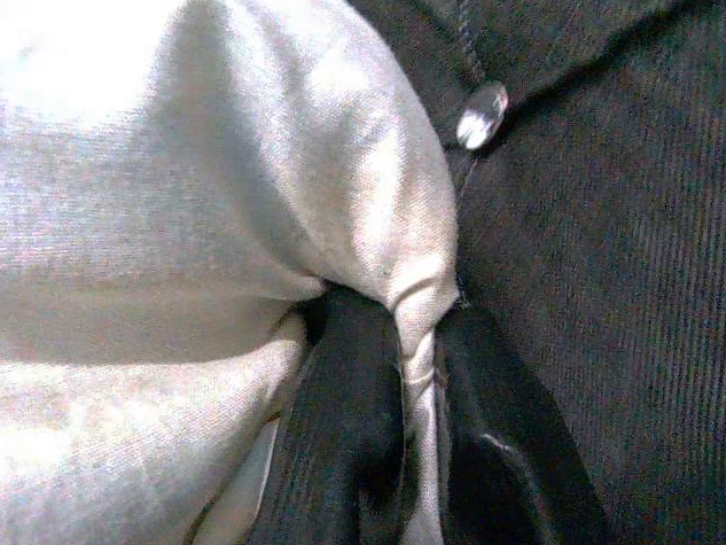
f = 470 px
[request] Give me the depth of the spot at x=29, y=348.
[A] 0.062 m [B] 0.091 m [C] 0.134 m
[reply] A
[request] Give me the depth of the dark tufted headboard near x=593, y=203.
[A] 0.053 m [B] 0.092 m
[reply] B
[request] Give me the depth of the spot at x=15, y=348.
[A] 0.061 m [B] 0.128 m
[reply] A
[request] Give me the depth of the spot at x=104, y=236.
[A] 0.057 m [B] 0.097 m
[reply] A
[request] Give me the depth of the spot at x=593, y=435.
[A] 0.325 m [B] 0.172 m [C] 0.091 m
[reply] C
